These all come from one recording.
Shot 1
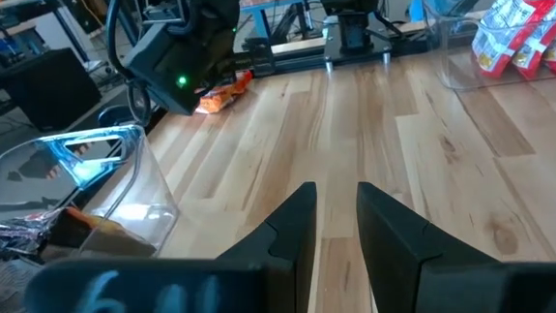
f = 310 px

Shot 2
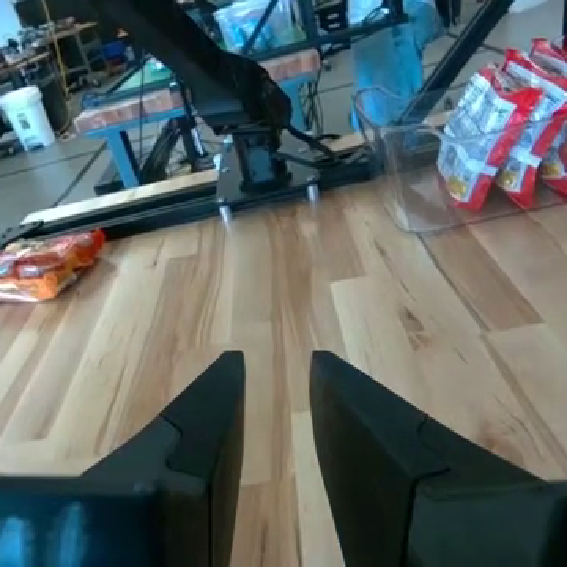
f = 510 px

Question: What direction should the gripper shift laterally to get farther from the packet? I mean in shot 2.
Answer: left

